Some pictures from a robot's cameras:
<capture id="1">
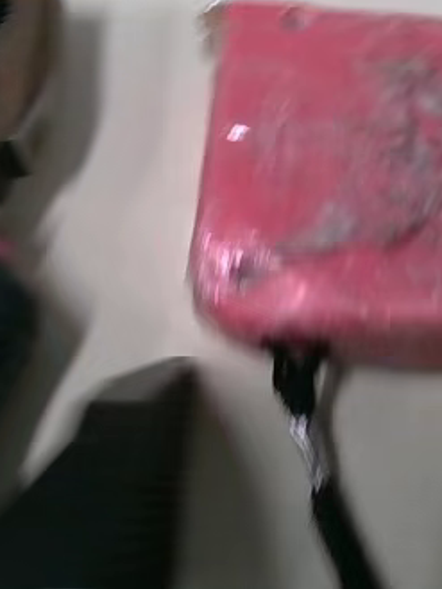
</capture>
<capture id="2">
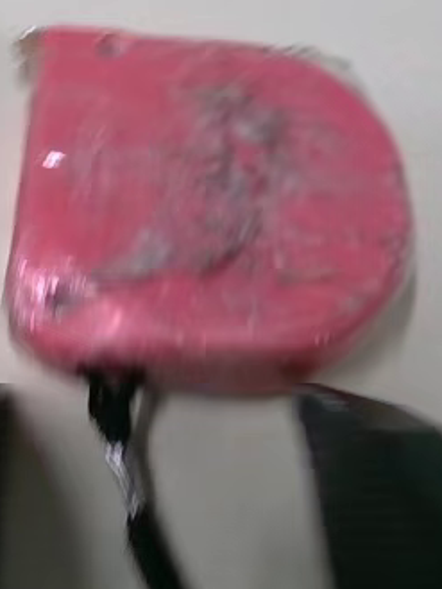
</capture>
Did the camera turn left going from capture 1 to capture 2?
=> no
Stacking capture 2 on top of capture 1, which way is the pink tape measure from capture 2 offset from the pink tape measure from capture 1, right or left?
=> left
